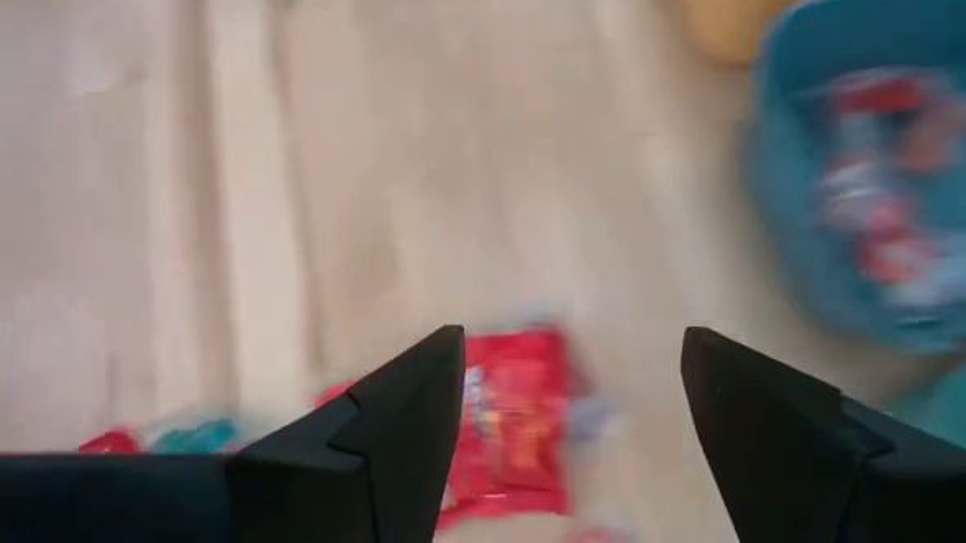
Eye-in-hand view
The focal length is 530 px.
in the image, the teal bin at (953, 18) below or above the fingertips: Above.
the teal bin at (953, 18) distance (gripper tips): 258 millimetres.
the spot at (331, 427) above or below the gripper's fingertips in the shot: Below.
